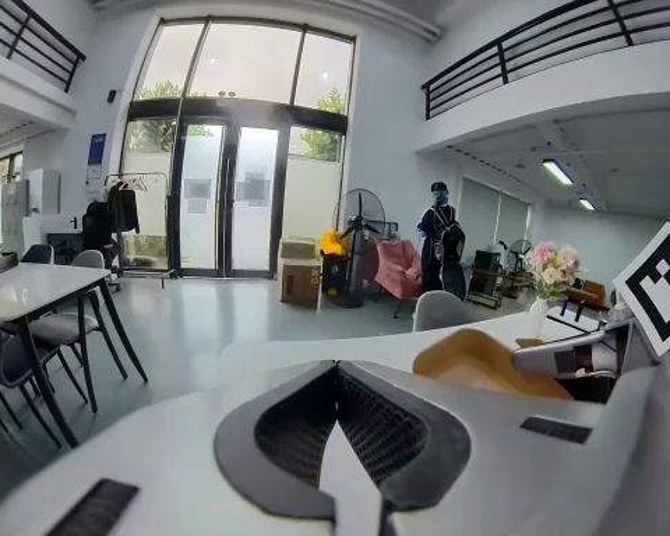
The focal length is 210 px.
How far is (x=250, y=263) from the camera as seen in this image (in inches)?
126.94

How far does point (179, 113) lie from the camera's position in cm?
222.5

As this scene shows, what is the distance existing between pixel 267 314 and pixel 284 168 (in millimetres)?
2165

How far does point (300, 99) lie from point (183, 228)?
271.2 centimetres

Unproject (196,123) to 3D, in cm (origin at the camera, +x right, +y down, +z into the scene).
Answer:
(-209.4, -212.8, 241.0)

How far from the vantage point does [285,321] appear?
2.16 metres

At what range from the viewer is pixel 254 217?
306.4 centimetres

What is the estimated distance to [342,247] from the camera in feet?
9.03

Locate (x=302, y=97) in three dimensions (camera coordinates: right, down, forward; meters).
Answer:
(-0.536, -2.703, 2.727)

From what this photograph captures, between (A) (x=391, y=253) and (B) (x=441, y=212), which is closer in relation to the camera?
(B) (x=441, y=212)

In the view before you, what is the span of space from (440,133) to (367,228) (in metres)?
1.88

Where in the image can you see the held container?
[490,362]

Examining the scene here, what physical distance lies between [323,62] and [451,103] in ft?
7.37

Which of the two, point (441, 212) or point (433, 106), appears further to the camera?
point (433, 106)

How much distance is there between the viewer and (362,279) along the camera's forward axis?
9.883 feet

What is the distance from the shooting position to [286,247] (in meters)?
2.85

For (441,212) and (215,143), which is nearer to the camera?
(441,212)

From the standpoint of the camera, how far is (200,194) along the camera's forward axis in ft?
8.96
